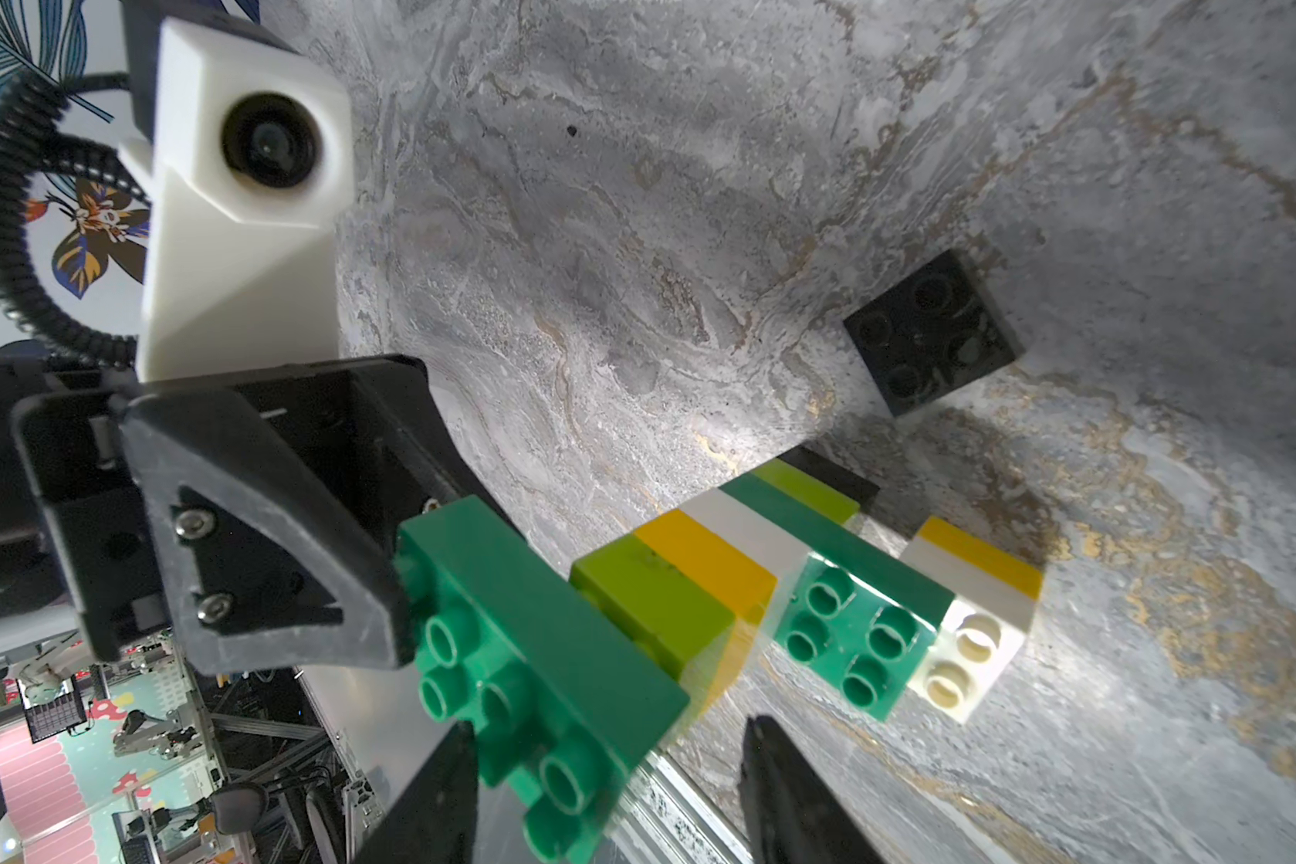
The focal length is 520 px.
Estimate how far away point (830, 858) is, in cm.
6.4
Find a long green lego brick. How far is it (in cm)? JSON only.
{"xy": [526, 664], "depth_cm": 8.9}
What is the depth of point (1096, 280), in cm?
12.7
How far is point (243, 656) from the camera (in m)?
0.125
